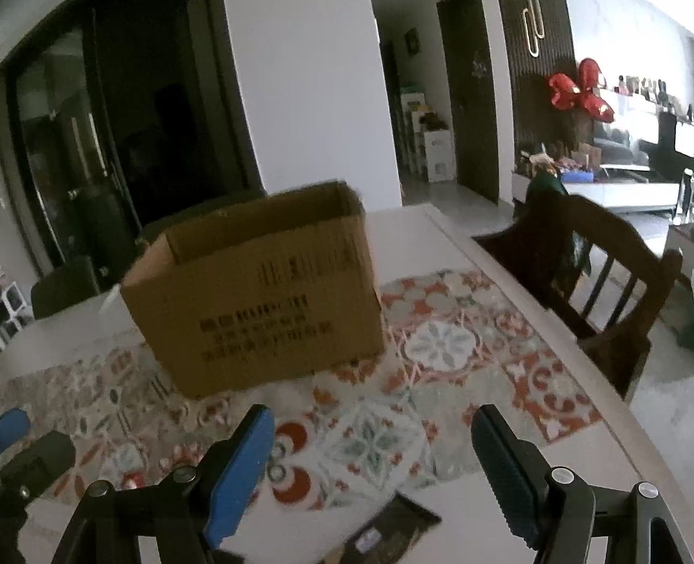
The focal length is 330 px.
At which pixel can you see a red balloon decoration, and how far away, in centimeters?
(577, 93), 171.4 centimeters

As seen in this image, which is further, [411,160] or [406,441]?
[411,160]

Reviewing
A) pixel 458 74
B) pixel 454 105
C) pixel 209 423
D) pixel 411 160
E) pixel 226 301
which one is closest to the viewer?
pixel 226 301

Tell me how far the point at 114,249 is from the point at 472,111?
3052mm

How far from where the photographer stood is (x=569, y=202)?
18.76 inches

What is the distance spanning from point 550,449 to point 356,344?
201mm

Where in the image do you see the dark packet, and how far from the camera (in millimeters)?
[374, 546], 159 millimeters

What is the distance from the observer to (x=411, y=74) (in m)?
3.706

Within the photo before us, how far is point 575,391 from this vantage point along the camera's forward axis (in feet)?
0.762

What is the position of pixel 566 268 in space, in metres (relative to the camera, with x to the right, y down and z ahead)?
(0.423, -0.036, 0.535)

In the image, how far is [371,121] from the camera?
1.300 meters

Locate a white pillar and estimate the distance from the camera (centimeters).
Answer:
(299, 74), 116.1 centimeters

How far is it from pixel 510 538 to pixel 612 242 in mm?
444

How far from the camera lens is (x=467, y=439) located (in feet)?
0.741

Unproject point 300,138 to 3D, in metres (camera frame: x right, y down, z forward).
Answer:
(-0.205, -0.615, 1.302)

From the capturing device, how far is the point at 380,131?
52.25 inches

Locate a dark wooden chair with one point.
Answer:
[598, 276]

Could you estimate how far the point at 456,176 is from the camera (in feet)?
11.170

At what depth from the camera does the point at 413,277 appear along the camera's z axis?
17.68 inches

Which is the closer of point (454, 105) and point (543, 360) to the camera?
point (543, 360)

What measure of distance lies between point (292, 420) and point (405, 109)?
4.020 meters
